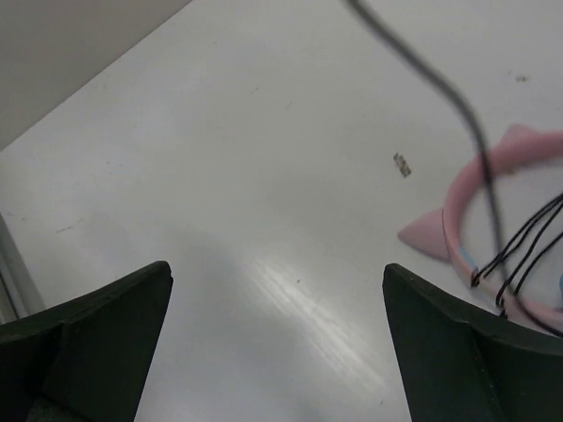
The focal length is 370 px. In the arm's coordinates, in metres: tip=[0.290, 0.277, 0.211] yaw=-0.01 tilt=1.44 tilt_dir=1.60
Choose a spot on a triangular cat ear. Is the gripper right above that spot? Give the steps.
Triangular cat ear: at (422, 235)
Where the gripper would land: (344, 366)
Error right in the picture ≈ 0.080 m
Error up in the picture ≈ 0.104 m
Picture right, in the arm's axes = (cos(yaw), sin(yaw)) = (cos(-0.01), sin(-0.01)) = (1.000, -0.010)
Picture up, in the arm's axes = (-sin(yaw), cos(yaw)) = (0.010, 1.000)
Move = error right × picture right + error up × picture up = 0.080 × (1.000, -0.010) + 0.104 × (0.010, 1.000) = (0.081, 0.103) m
Target = tip + move = (0.290, 0.277) + (0.081, 0.103) = (0.371, 0.380) m
Distance to move = √(0.081² + 0.103²) = 0.131 m
Lined up (within 0.02 m)? 0.131 ≥ 0.02, so no
